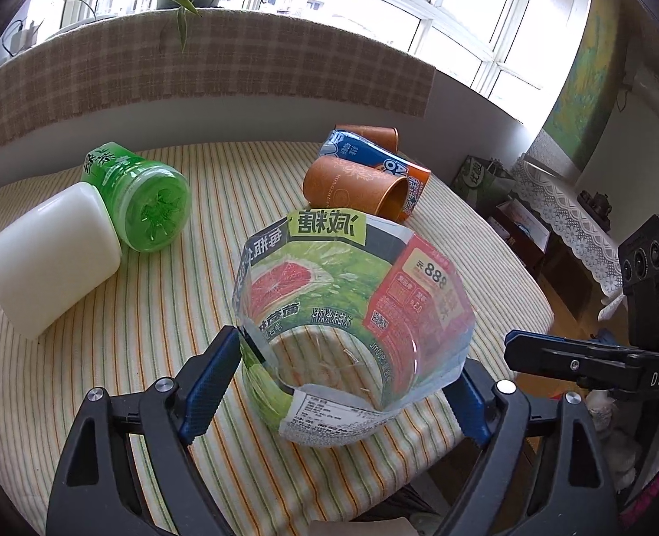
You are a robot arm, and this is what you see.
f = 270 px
* **greater camera distance (pixel <375, 82>, pixel <353, 487>):** Pixel <375, 82>
* **foreground pick, pixel <479, 281> vs pixel <383, 457>:** Pixel <383, 457>
* **pixel <257, 208> z-depth:** 24 centimeters
* **pixel <158, 373> depth from viewpoint:** 12 centimeters
* **pixel <217, 90> depth estimate:** 28 centimeters
